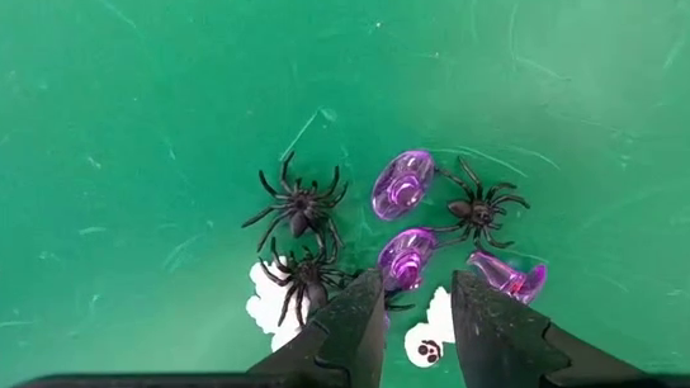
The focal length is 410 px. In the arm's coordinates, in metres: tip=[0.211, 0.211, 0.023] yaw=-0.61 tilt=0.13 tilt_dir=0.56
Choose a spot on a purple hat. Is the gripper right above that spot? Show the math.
Purple hat: pixel (407, 255)
Where the gripper would land: (409, 258)
Offset right in the image ≈ 0.000 m
Offset up in the image ≈ 0.000 m
Image right, in the arm's axes = (cos(yaw), sin(yaw)) = (cos(-0.61), sin(-0.61)) = (0.820, -0.573)
Image up, in the arm's axes = (-sin(yaw), cos(yaw)) = (0.573, 0.820)
Move = offset right × image right + offset up × image up = 0.000 × (0.820, -0.573) + 0.000 × (0.573, 0.820) = (0.000, 0.000) m
Goal = tip + move = (0.211, 0.211) + (0.000, 0.000) = (0.211, 0.211) m
Length of the move = √(0.000² + 0.000²) = 0.000 m
Lined up (within 0.02 m)? 0.000 < 0.02, so yes
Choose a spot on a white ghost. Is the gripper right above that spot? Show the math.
White ghost: pixel (431, 341)
Where the gripper would land: (409, 258)
Offset right in the image ≈ 0.007 m
Offset up in the image ≈ -0.029 m
Image right, in the arm's axes = (cos(yaw), sin(yaw)) = (cos(-0.61), sin(-0.61)) = (0.820, -0.573)
Image up, in the arm's axes = (-sin(yaw), cos(yaw)) = (0.573, 0.820)
Move = offset right × image right + offset up × image up = 0.007 × (0.820, -0.573) + (-0.029) × (0.573, 0.820) = (-0.011, -0.028) m
Goal = tip + move = (0.211, 0.211) + (-0.011, -0.028) = (0.200, 0.183) m
Length of the move = √((-0.011)² + (-0.028)²) = 0.030 m
Lined up (within 0.02 m)? 0.030 ≥ 0.02, so no
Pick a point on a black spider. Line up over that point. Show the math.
Black spider: pixel (305, 278)
Where the gripper would land: (409, 258)
Offset right in the image ≈ -0.033 m
Offset up in the image ≈ -0.005 m
Image right, in the arm's axes = (cos(yaw), sin(yaw)) = (cos(-0.61), sin(-0.61)) = (0.820, -0.573)
Image up, in the arm's axes = (-sin(yaw), cos(yaw)) = (0.573, 0.820)
Move = offset right × image right + offset up × image up = -0.033 × (0.820, -0.573) + (-0.005) × (0.573, 0.820) = (-0.030, 0.015) m
Goal = tip + move = (0.211, 0.211) + (-0.030, 0.015) = (0.181, 0.226) m
Length of the move = √((-0.030)² + 0.015²) = 0.034 m
Lined up before the move (within 0.02 m)? 0.034 ≥ 0.02, so no
